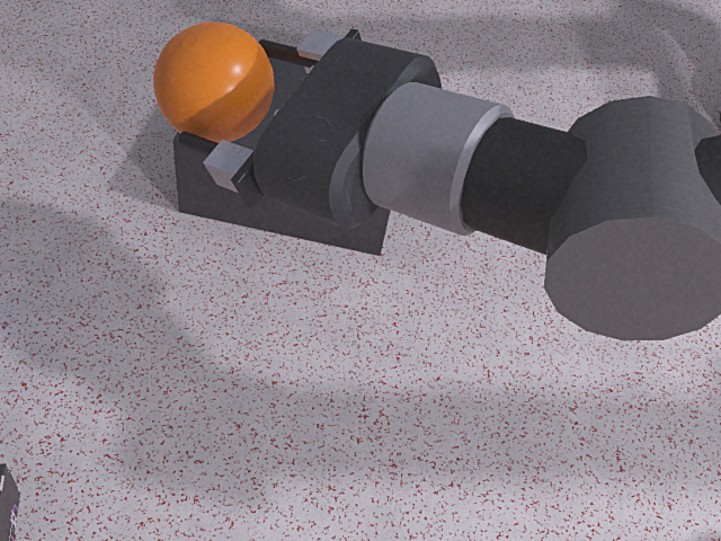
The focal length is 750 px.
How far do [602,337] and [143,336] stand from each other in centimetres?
36.5

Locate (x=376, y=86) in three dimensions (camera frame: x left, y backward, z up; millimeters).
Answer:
(-8, -380, 93)

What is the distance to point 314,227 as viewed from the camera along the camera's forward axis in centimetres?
63.7

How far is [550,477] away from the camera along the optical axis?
0.53 meters

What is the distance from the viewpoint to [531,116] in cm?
80.7

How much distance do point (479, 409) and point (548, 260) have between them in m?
0.28

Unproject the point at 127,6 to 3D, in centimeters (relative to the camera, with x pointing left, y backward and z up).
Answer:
(26.8, -85.7, 30.4)

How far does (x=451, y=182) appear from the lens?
13.41 inches

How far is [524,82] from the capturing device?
84.7 cm

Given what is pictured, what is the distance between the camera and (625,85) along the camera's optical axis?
0.87 metres

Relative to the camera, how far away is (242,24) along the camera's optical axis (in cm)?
86.0

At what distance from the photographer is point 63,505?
475mm

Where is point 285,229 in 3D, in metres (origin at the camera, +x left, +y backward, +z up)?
(0.064, -0.645, 0.035)

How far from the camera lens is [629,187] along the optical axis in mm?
294
